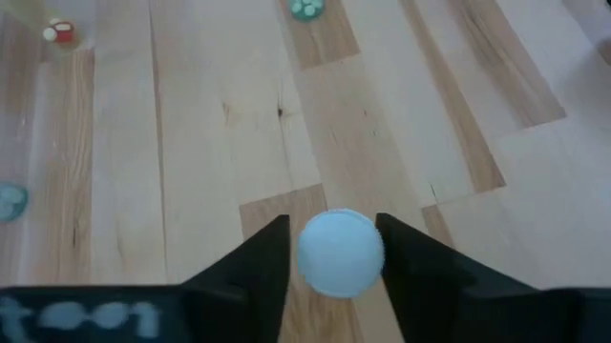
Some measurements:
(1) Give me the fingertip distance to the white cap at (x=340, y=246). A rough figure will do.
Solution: Estimated at 2cm.
